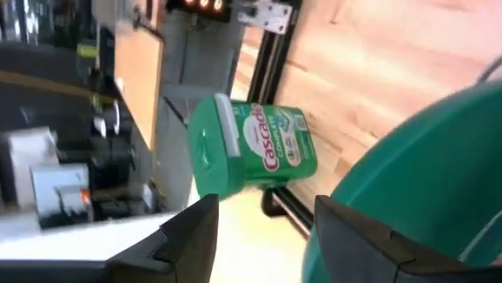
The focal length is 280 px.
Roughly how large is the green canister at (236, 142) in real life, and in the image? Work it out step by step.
Actual span ≈ 21.9 cm
Edge pixels: (190, 153), (306, 126)
Span in the image = √((306 - 190)² + (153 - 126)²) = 119 px
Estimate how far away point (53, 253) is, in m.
0.728
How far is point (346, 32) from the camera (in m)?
0.449
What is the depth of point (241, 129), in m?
0.443
